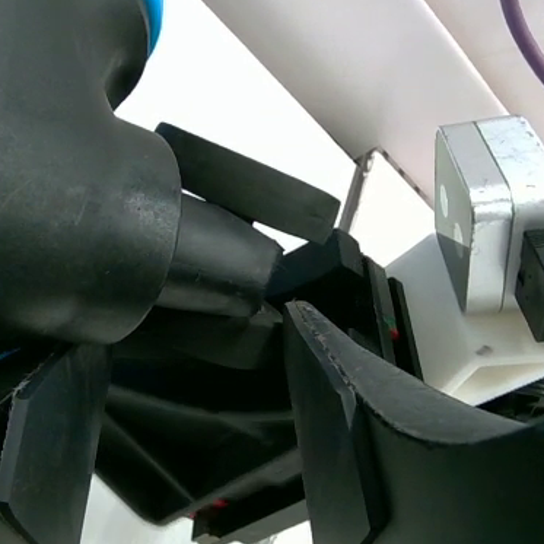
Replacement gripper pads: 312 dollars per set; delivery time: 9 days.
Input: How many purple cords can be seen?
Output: There is one purple cord.
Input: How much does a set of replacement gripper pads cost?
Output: A set costs 312 dollars.
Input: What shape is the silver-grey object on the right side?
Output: It is boxy, with slightly rounded corners.
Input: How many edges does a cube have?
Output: Twelve edges
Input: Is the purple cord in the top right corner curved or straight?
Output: The purple cord is curved.
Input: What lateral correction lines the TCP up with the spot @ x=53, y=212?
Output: Left by 22 millimeters.
